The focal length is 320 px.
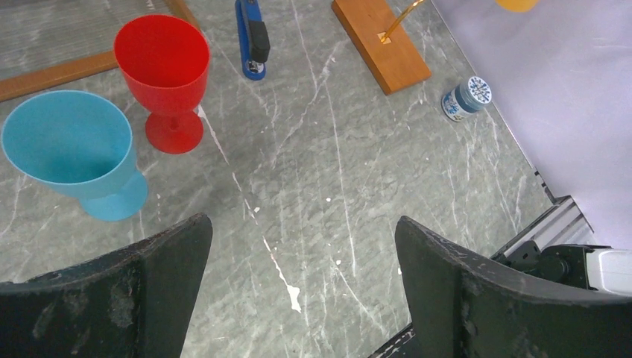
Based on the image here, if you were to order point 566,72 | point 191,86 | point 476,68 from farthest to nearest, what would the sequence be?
point 476,68 > point 566,72 > point 191,86

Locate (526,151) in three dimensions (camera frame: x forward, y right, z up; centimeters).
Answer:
(72.4, 48.0, 6.8)

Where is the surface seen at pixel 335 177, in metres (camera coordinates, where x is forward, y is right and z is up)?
(0.517, 0.033, 0.006)

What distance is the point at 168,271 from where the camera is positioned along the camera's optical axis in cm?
10.5

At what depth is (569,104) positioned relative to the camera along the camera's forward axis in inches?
25.61

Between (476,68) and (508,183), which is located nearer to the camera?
(508,183)

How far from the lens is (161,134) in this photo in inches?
17.14

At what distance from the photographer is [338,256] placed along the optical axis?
1.568ft

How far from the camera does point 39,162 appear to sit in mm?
275

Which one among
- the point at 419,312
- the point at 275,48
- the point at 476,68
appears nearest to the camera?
the point at 419,312

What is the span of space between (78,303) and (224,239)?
373 millimetres

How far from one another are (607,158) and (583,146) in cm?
4.5

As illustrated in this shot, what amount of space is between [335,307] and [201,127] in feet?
1.048

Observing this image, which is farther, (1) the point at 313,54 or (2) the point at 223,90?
(1) the point at 313,54

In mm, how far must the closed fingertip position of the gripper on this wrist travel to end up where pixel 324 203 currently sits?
348

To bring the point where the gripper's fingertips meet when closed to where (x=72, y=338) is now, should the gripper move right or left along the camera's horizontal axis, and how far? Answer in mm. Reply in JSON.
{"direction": "left", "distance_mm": 43}

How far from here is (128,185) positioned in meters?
0.403

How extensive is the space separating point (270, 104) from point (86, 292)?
47.1cm

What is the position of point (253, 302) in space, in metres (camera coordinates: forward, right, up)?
(0.417, -0.081, -0.158)

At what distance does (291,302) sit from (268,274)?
0.157ft

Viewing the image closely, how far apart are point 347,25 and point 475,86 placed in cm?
26.8

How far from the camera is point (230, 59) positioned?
0.513 meters

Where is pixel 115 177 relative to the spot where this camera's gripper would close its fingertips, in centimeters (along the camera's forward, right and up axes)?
(11.9, -16.2, 2.0)

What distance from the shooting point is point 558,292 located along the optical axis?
6.3 cm

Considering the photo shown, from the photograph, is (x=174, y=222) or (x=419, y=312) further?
(x=174, y=222)

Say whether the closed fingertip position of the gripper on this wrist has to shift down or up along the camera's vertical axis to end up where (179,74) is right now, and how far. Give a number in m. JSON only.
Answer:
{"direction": "up", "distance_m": 0.141}

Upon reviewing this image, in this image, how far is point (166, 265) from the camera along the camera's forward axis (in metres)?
0.104
